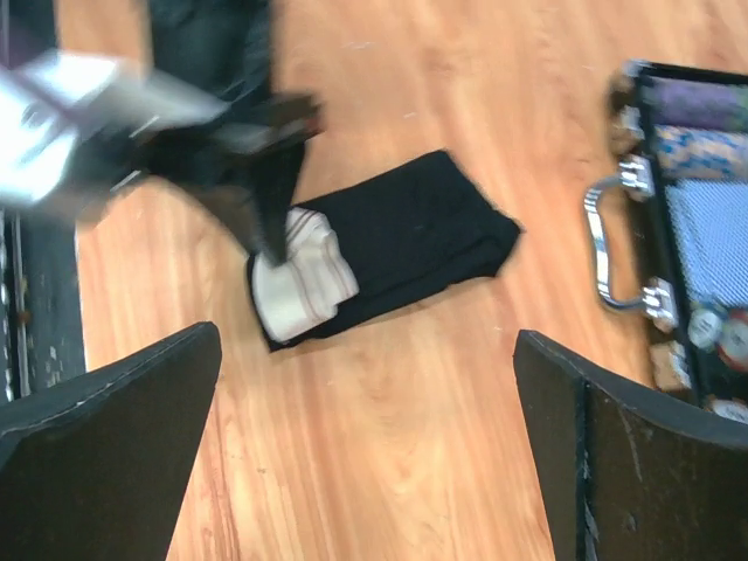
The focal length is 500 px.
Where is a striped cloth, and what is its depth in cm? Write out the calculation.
Position in the image: (302, 286)
Opposite edges: (253, 292), (338, 249)
Apparent size = √((338 - 253)² + (292 - 249)²) = 95 px
Real size ≈ 5.9 cm
Distance = focal length · real size / apparent size = 500 · 5.9 / 95 = 31.1 cm
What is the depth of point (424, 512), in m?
0.30
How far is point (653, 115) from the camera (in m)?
0.38
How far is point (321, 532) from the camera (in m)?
0.29
